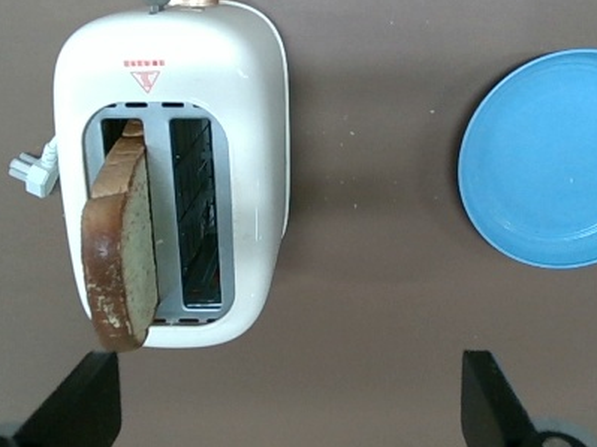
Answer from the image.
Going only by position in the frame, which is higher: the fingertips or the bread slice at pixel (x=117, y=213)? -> the bread slice at pixel (x=117, y=213)
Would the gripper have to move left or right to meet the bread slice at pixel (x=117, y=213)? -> left
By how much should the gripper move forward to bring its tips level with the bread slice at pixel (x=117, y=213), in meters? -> 0.138 meters
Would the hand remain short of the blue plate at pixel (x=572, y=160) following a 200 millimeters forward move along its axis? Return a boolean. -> true
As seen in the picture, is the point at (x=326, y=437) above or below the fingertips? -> below
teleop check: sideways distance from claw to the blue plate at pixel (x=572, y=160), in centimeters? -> 22.7 centimeters right
